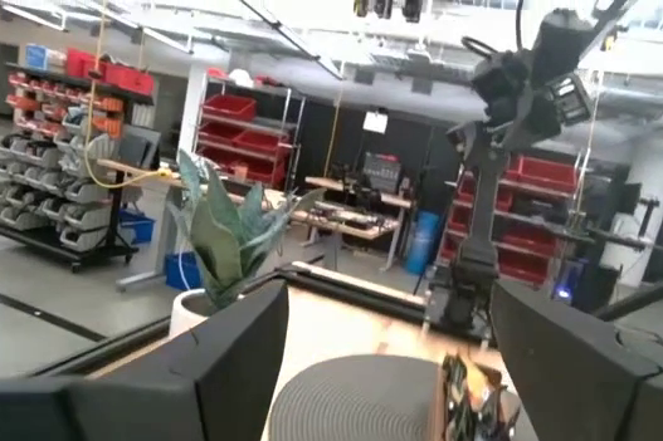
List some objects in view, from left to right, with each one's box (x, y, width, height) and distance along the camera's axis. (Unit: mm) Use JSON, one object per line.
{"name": "red plastic bin", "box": [65, 48, 31, 30], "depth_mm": 2519}
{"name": "wooden workbench", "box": [91, 263, 420, 135], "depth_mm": 653}
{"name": "red plastic bin", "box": [104, 65, 51, 30], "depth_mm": 2628}
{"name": "blue plastic crate", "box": [118, 210, 38, 35], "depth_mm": 3277}
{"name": "blue plastic crate", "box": [165, 251, 38, 39], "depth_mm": 2701}
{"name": "potted green plant", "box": [167, 151, 156, 186], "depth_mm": 405}
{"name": "metal shelving rack", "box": [191, 77, 116, 114], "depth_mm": 4784}
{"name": "red plastic bin", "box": [198, 147, 88, 41], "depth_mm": 4793}
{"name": "red plastic bin", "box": [199, 123, 44, 23], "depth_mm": 4874}
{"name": "red plastic bin", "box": [203, 94, 54, 27], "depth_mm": 4860}
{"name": "red plastic bin", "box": [234, 131, 55, 29], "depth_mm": 4795}
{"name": "blue barrel", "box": [405, 211, 34, 64], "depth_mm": 4442}
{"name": "red plastic bin", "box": [501, 224, 56, 32], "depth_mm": 4306}
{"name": "red plastic bin", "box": [520, 157, 56, 36], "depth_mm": 4037}

